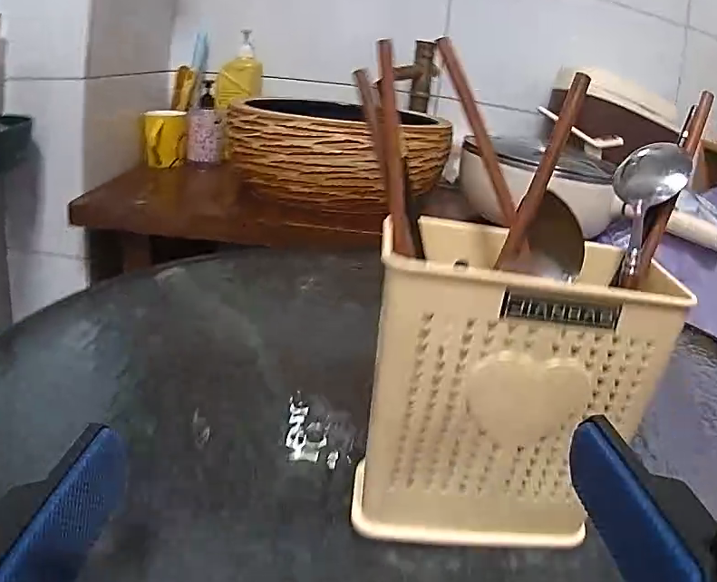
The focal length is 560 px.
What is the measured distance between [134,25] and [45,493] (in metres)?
1.008

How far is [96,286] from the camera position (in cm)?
50.9

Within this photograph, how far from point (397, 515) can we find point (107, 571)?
151 mm

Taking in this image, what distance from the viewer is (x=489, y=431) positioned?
245 millimetres

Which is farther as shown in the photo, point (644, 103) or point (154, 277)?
point (644, 103)

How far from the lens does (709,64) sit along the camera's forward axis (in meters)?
1.104

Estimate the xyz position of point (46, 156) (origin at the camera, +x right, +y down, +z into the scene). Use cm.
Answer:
(-50.9, -21.5, 78.7)

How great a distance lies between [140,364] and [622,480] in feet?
1.248

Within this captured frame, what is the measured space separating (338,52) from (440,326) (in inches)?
40.48

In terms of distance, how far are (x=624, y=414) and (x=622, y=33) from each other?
3.845ft

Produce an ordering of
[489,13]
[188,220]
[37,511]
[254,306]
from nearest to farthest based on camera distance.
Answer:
[37,511] < [254,306] < [188,220] < [489,13]

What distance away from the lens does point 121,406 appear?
1.152 feet

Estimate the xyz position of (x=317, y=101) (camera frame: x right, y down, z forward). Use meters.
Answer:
(-0.081, -0.380, 1.068)

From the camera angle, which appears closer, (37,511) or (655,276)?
(37,511)

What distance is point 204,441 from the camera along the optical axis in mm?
335

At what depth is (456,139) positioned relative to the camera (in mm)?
1180

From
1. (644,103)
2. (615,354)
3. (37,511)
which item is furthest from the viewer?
(644,103)

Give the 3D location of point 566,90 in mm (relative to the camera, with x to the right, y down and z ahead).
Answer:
(408, -388, 985)

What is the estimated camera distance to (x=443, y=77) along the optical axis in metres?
1.135

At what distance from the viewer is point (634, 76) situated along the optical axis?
1123 mm

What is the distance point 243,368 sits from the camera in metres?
0.420

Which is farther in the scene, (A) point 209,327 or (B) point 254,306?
(B) point 254,306

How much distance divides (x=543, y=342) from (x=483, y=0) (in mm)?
1078
